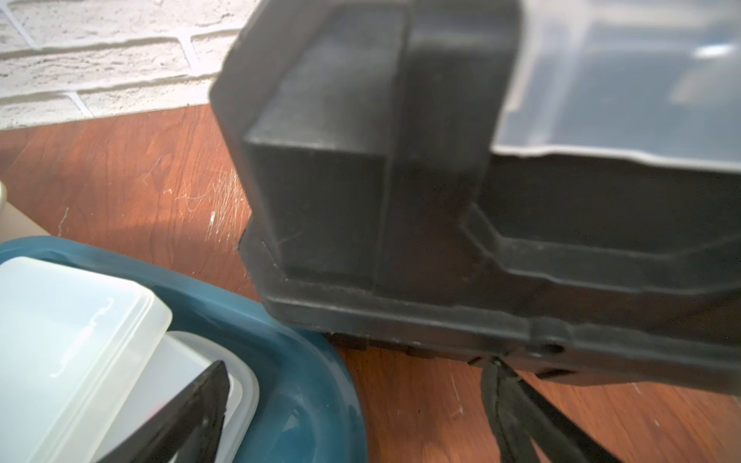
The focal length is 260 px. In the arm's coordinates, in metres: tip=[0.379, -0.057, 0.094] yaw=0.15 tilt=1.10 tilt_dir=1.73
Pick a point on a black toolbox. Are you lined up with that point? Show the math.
Black toolbox: at (361, 159)
Spot straight below the gripper: (360, 400)
Error right in the image ~ 0.002 m
Error up in the image ~ 0.025 m
Image right, in the arm's axes = (cos(yaw), sin(yaw)) = (cos(0.15), sin(0.15)) = (0.989, 0.149)
Image up, in the arm's axes = (-sin(yaw), cos(yaw)) = (-0.149, 0.989)
Move = error right * image right + error up * image up = 0.002 * (0.989, 0.149) + 0.025 * (-0.149, 0.989) = (-0.002, 0.025) m
Target = tip + move = (0.379, -0.057) + (-0.002, 0.025) = (0.377, -0.032) m
Distance to move = sqrt((-0.002)**2 + 0.025**2) = 0.025 m
Lined up (within 0.02 m)? 0.025 >= 0.02, so no
